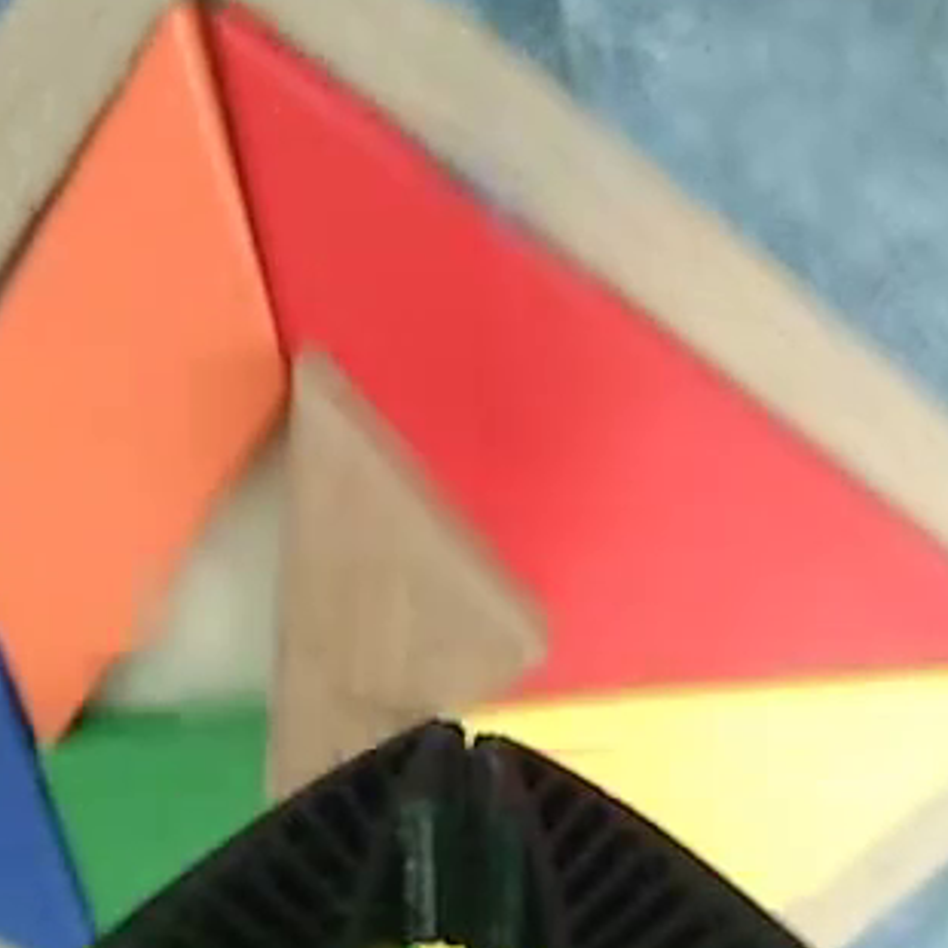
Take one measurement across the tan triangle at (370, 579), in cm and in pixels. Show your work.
True span ≈ 2.2 cm
Endpoints: (282, 574), (517, 589)
Apparent span = √((517 − 282)² + (589 − 574)²) = 235 px
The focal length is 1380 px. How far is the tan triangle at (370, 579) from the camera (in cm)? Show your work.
Depth = focal length × true span / apparent span = 1380 × 2.2 / 235 = 12.9 cm
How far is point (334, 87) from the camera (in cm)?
11.2
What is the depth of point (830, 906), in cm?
14.9
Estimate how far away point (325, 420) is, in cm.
12.2
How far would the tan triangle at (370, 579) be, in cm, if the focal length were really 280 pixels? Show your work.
Depth = focal length × true span / apparent span = 280 × 2.2 / 235 = 2.6 cm
